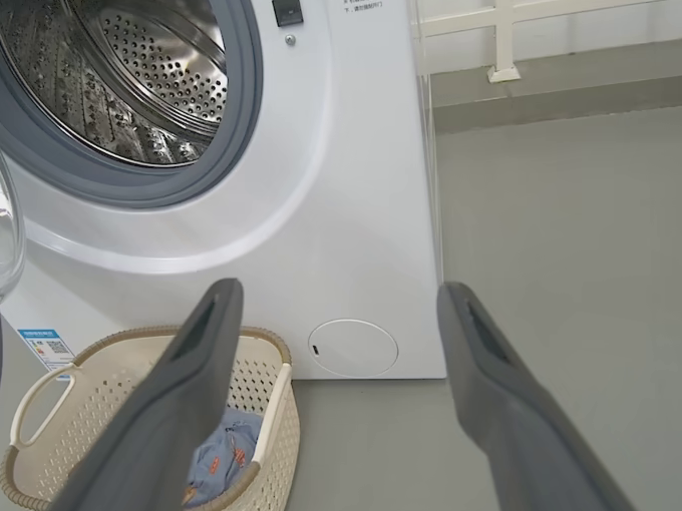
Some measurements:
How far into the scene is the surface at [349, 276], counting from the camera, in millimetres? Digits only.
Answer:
504
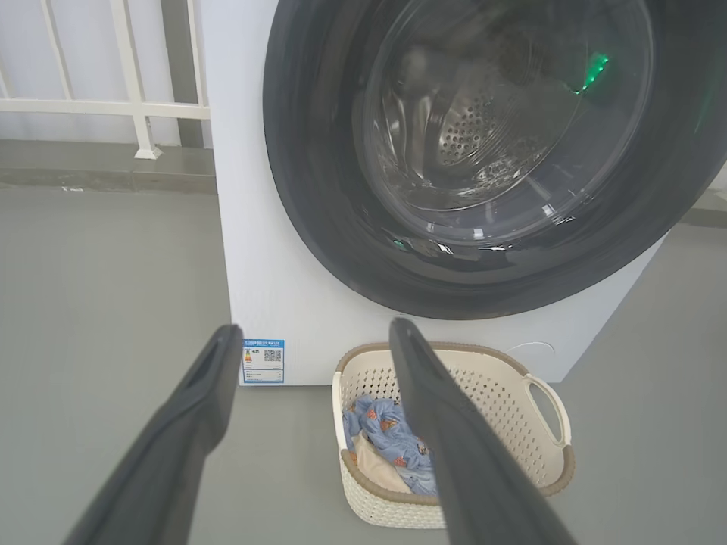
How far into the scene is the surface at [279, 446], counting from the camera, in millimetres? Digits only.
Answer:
541
